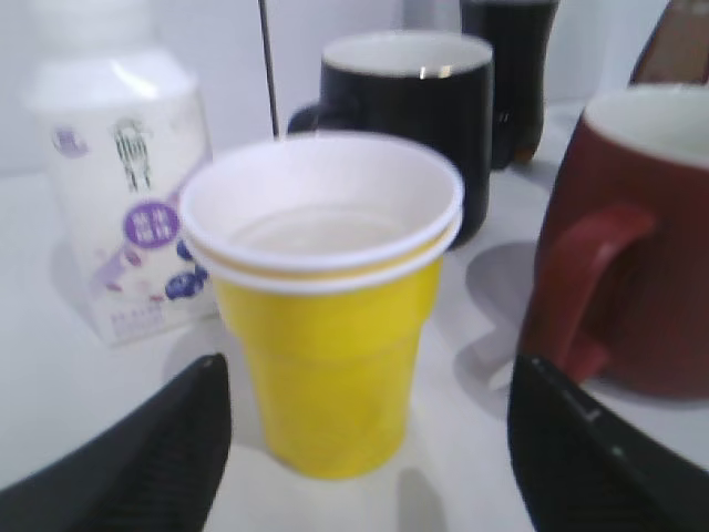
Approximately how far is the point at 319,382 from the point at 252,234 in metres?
0.045

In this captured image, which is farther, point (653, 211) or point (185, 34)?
point (185, 34)

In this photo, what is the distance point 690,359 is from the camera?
0.170m

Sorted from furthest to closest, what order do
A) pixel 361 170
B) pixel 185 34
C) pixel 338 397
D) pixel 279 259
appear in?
pixel 185 34, pixel 361 170, pixel 338 397, pixel 279 259

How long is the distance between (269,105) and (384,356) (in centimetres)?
30.0

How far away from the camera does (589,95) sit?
48.6cm

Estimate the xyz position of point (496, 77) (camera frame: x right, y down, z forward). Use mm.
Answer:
(84, -101, 324)

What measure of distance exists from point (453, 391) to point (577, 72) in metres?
0.376

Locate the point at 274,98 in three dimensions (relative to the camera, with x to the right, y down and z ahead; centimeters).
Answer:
(-5.9, -10.9, 39.9)

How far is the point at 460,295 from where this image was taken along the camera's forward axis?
239 millimetres

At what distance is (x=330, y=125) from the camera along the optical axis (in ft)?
0.770

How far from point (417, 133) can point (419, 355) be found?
95 millimetres

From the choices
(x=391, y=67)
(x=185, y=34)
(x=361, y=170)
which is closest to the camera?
(x=361, y=170)

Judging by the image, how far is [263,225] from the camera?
0.156m

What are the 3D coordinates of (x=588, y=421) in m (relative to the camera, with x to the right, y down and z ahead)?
(0.036, 0.027, 0.084)

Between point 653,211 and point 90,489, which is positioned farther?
point 653,211

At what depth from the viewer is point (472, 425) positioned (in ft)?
0.585

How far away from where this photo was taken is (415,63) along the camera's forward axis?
0.947 ft

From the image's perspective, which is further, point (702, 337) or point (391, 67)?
point (391, 67)

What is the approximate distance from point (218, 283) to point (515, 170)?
0.273 meters

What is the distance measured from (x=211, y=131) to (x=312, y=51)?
0.093 metres

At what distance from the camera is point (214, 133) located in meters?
0.396

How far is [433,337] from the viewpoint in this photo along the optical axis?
216 millimetres
